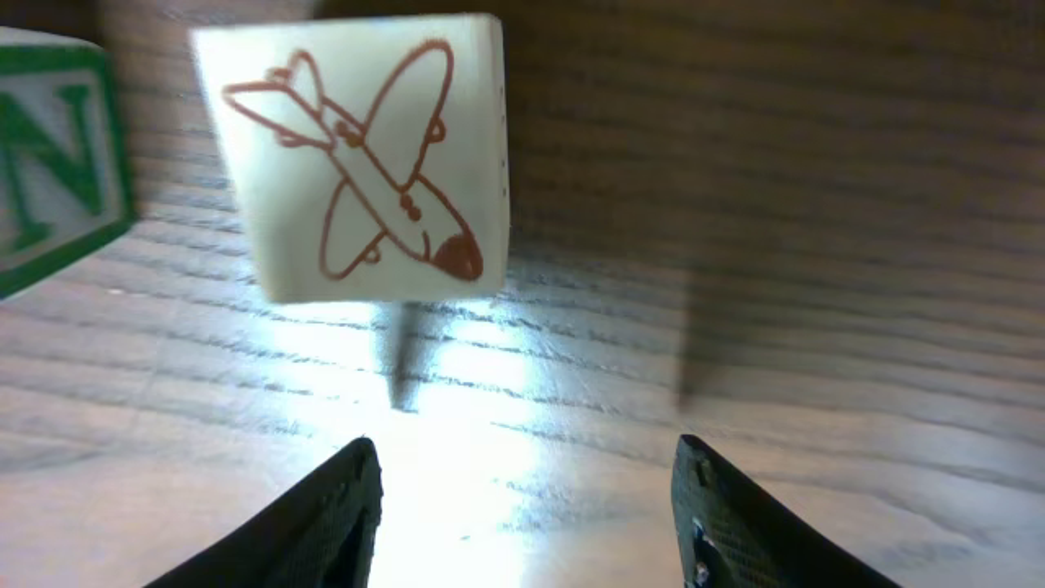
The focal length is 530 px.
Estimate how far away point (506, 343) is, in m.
0.100
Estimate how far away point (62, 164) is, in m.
0.073
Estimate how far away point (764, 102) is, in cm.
8.1
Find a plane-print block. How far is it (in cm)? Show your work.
Location: (356, 103)
Opposite edges: (225, 166), (504, 155)
Span in the image = √((504 - 225)² + (166 - 155)²) = 279 px
True span ≈ 3.0 cm
Distance from the camera = focal length · true span / span in the image = 530 · 3.0 / 279 = 5.7 cm
